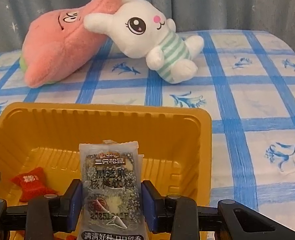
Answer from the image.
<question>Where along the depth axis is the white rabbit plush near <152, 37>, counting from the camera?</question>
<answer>About 361 millimetres</answer>
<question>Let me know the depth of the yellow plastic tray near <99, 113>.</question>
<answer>About 280 millimetres</answer>
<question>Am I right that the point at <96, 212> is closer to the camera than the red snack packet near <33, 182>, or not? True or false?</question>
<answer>True</answer>
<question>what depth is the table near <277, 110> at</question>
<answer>About 351 millimetres</answer>
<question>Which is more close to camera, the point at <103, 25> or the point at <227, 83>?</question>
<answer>The point at <103, 25></answer>
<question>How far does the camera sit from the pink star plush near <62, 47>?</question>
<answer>About 389 millimetres</answer>
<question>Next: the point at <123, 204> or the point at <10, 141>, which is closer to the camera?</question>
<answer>The point at <123, 204></answer>
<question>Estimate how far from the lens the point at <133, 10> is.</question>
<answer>About 355 millimetres</answer>
